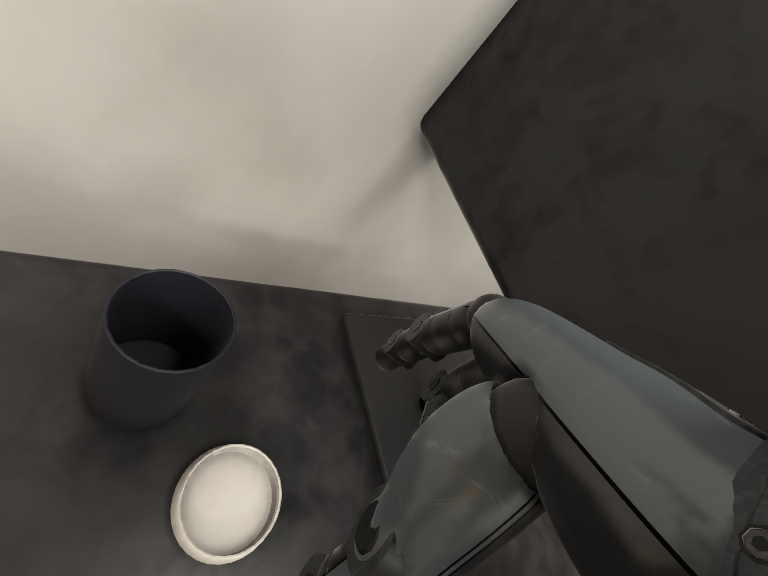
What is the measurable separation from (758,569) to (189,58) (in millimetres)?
441

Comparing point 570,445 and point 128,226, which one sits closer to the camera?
point 570,445

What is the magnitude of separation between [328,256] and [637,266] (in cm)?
48.4

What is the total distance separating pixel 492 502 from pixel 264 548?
264mm

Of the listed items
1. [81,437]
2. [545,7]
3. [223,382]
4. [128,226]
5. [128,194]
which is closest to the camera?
[81,437]

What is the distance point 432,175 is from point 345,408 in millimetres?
362

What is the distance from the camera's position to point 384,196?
22.30 inches

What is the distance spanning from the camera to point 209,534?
25.2 cm

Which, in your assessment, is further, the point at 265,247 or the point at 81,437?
the point at 265,247

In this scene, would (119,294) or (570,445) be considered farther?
(119,294)

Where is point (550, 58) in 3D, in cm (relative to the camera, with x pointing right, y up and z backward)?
(15.3, 21.1, -33.9)

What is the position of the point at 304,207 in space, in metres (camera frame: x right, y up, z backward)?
(-0.116, 0.117, -0.539)

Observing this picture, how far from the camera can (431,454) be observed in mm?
84

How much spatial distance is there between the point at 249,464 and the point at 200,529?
0.166 ft

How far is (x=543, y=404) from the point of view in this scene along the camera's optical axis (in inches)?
2.92

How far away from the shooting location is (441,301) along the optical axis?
0.97 metres

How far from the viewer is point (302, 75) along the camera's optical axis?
379 millimetres

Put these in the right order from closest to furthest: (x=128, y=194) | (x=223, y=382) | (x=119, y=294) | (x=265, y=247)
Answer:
(x=119, y=294) → (x=223, y=382) → (x=128, y=194) → (x=265, y=247)

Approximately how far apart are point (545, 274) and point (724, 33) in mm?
195

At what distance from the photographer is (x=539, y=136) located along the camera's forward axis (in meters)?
0.34

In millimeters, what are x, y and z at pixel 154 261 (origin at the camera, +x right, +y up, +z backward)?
(-340, 39, -548)

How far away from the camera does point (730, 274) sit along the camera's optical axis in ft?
0.75

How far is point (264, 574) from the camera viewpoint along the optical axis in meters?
0.26
